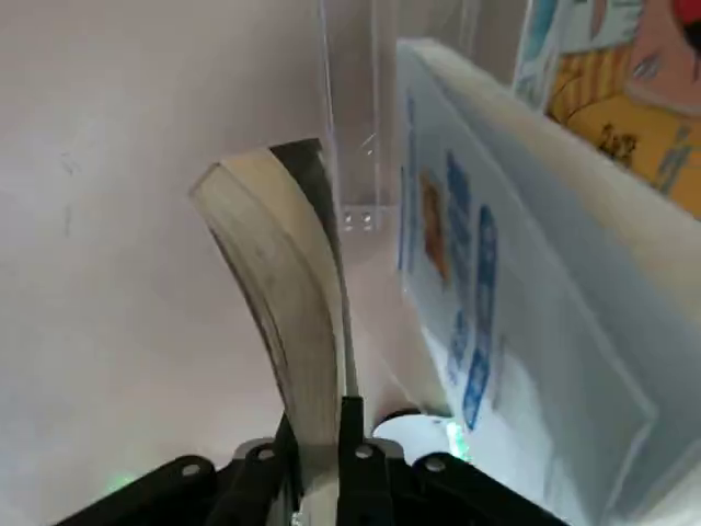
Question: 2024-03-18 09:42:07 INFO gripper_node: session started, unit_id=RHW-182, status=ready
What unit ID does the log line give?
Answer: RHW-182

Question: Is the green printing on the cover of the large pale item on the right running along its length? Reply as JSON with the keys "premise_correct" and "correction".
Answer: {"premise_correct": false, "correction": "The printing on that cover is blue, not green."}

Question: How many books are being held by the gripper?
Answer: One book

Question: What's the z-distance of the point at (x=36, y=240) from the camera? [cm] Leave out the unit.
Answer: 47.0

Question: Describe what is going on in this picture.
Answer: A black gripper holds a book upright, with its cream page edges bending to one side. To the right is a pale book or booklet with printing on its cover, and colorful illustrated items sit in the top right corner. Clear plastic pieces stand against a plain light surface behind them.

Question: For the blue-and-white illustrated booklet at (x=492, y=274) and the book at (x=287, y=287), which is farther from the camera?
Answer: blue-and-white illustrated booklet

